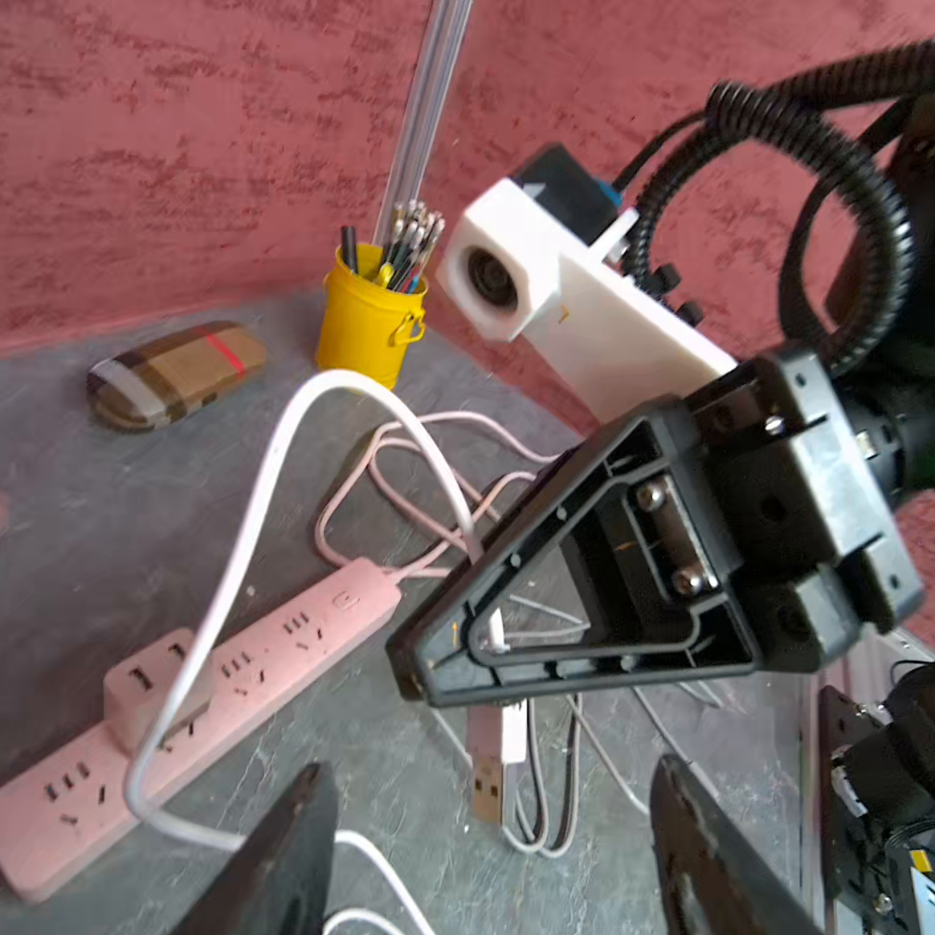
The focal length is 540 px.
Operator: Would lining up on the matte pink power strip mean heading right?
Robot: no
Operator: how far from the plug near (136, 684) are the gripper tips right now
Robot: 8.7 inches
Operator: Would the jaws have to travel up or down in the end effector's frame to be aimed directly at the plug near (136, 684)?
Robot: down
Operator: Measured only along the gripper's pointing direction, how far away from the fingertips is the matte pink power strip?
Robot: 3.3 inches
